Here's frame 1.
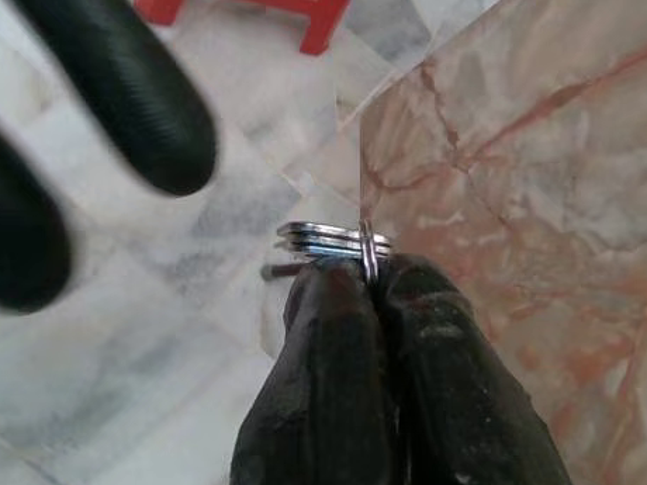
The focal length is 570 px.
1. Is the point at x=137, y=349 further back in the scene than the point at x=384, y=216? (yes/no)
yes
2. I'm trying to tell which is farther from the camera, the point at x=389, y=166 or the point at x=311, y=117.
the point at x=311, y=117
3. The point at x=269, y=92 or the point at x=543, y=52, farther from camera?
the point at x=269, y=92
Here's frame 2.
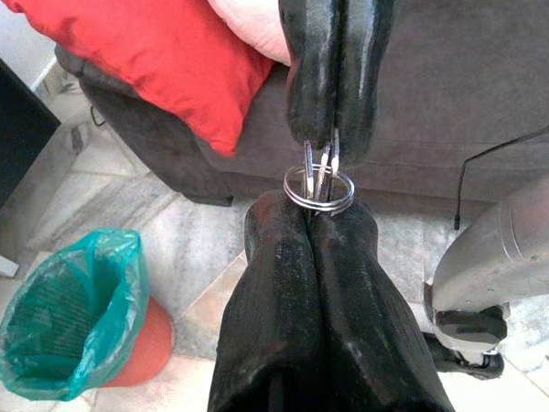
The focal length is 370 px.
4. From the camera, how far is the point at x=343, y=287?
6.2 cm
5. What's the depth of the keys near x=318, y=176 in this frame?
9.0 cm
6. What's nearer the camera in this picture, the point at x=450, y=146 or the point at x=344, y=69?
the point at x=344, y=69
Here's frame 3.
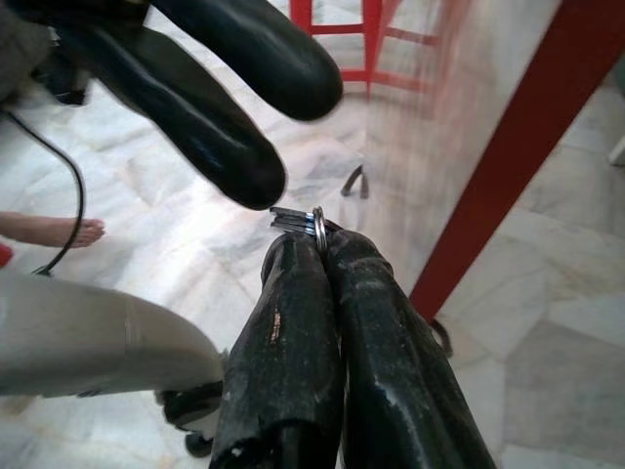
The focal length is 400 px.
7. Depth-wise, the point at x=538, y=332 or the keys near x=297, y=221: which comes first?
the keys near x=297, y=221
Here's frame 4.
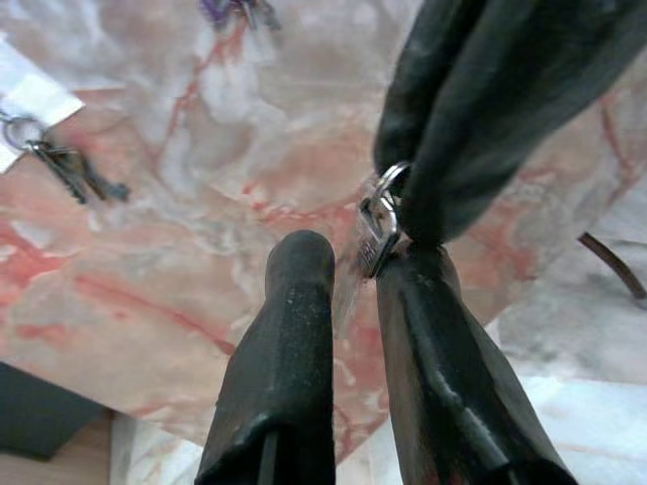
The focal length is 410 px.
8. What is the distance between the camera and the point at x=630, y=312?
80.9 cm
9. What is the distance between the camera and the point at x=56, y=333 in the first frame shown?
78.8 cm
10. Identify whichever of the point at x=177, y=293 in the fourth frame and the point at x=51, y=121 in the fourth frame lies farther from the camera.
the point at x=177, y=293 in the fourth frame
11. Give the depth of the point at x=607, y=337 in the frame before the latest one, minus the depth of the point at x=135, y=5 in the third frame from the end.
32.5 cm
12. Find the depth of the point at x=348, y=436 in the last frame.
66.8 cm
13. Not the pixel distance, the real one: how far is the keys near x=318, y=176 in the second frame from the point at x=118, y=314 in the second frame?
67.7 cm
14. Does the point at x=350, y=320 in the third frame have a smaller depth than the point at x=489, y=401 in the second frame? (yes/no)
yes
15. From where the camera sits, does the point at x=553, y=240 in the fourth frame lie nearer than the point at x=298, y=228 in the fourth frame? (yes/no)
no
